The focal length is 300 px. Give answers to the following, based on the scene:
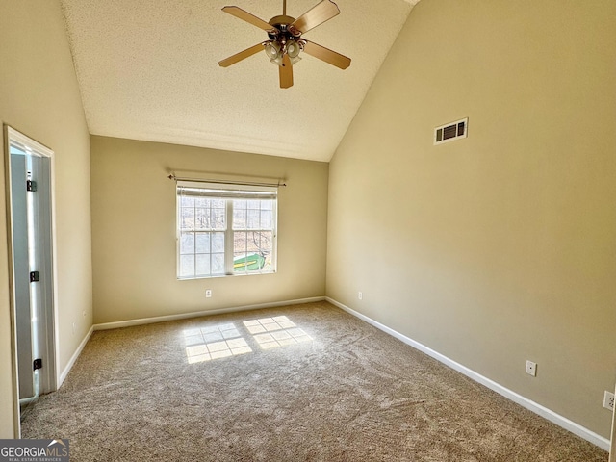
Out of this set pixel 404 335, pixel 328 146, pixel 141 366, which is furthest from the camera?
pixel 328 146

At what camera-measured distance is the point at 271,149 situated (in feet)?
15.2

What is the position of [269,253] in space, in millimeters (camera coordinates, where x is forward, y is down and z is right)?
(4957, 378, -636)

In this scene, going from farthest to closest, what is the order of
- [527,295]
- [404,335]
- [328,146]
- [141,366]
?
[328,146] → [404,335] → [141,366] → [527,295]

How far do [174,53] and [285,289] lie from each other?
3593mm

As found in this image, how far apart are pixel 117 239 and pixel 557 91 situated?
4788mm

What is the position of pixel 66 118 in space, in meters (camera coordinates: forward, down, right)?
(2.79, -1.05, -2.27)

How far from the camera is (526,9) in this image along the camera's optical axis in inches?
92.3

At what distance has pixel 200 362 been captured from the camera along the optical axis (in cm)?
308

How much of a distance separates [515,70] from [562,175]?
0.96 m

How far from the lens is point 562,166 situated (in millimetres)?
2166

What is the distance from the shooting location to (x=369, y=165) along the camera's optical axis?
13.7ft

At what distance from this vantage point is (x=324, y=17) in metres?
1.87

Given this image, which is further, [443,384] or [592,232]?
[443,384]

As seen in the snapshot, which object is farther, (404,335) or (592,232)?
(404,335)

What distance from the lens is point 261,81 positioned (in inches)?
140

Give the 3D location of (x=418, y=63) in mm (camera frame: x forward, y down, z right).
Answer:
(3305, -1873, 1229)

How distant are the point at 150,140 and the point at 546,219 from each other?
14.6 ft

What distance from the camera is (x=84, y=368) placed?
290 centimetres

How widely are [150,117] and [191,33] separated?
4.05 feet

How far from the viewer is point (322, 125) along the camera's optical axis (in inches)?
174

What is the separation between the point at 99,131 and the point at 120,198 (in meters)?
0.85

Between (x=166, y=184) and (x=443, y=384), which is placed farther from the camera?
(x=166, y=184)
